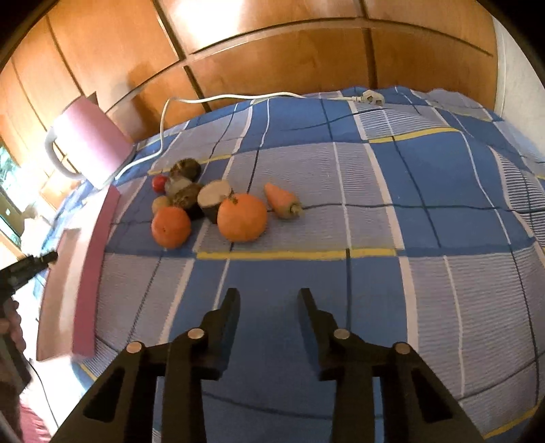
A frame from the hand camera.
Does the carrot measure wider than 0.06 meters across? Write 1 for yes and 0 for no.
0
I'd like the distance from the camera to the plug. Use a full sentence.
The camera is separated from the plug by 0.244 meters.
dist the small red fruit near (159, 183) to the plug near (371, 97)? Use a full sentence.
The actual distance between the small red fruit and the plug is close to 0.341 meters.
